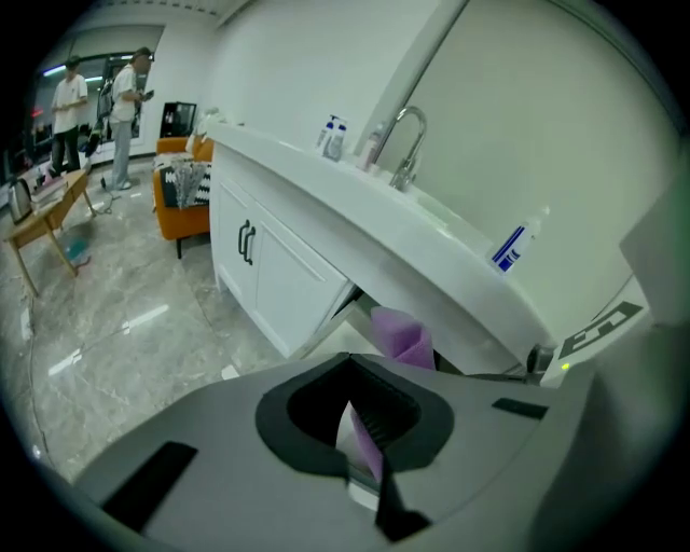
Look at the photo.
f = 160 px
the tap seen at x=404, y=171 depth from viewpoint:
47.0 cm
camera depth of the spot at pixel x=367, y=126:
54.0 cm
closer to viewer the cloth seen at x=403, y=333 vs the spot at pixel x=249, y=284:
the cloth seen at x=403, y=333
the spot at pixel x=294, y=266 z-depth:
32.6 cm
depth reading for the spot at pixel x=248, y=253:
41.6 cm
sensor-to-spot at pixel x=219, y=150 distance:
35.0 cm
